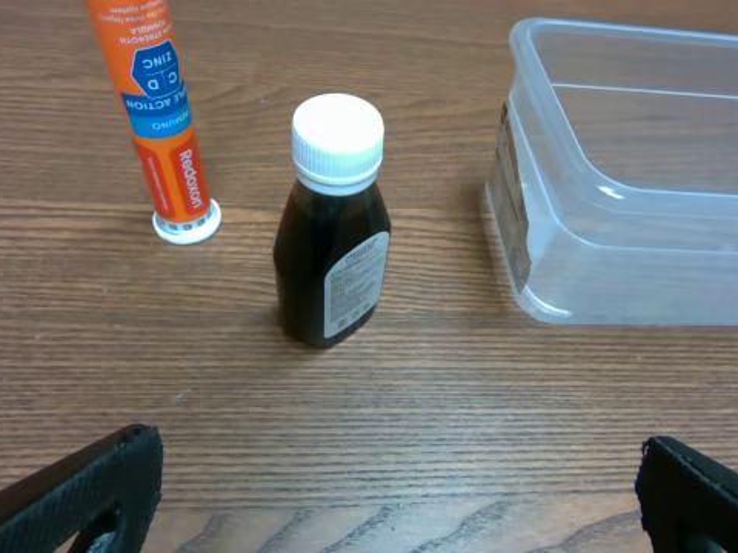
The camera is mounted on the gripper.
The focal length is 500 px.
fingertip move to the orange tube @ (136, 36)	left: 9 centimeters, up: 7 centimeters, forward: 12 centimeters
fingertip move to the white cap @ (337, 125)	left: 2 centimeters, up: 5 centimeters, forward: 9 centimeters
